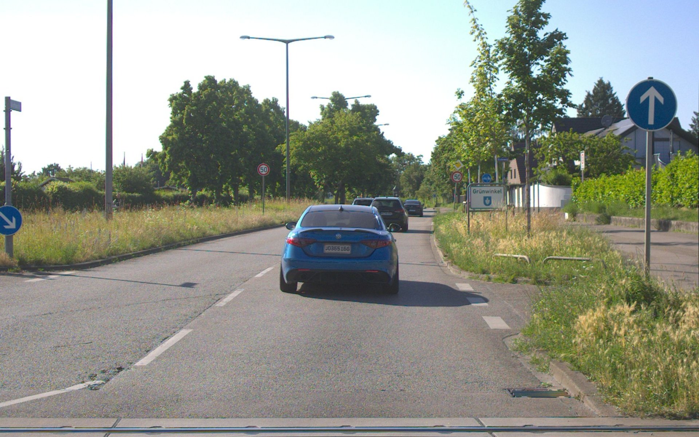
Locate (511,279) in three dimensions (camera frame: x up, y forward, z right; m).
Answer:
(-1.19, 23.07, 3.04)

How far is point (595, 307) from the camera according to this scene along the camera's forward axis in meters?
12.1

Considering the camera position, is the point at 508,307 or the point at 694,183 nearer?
the point at 508,307

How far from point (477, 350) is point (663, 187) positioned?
36.0 meters

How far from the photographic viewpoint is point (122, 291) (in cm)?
1986

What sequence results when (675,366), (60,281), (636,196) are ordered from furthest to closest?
1. (636,196)
2. (60,281)
3. (675,366)

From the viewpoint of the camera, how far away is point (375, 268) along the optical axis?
60.6 ft

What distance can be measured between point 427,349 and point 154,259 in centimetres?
1695

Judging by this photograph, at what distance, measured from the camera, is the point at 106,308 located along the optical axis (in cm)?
1730

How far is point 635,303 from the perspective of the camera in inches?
522

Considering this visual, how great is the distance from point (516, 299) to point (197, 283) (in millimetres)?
5632

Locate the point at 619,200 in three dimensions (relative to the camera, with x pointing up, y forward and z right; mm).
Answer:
(559, 51641, 11257)

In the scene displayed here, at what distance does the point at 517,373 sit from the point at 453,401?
1.90 meters

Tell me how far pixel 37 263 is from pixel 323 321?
10580 millimetres

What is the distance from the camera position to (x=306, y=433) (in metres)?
8.65

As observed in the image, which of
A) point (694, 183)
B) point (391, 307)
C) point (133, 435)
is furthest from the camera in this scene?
point (694, 183)

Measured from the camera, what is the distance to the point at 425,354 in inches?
510

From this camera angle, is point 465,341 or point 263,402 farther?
point 465,341

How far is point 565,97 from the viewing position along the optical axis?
90.3 ft

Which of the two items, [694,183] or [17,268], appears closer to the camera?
[17,268]

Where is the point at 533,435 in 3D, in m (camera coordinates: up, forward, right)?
(-1.51, 8.54, 1.27)

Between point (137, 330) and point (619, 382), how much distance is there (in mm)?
6583

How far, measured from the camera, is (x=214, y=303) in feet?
59.2
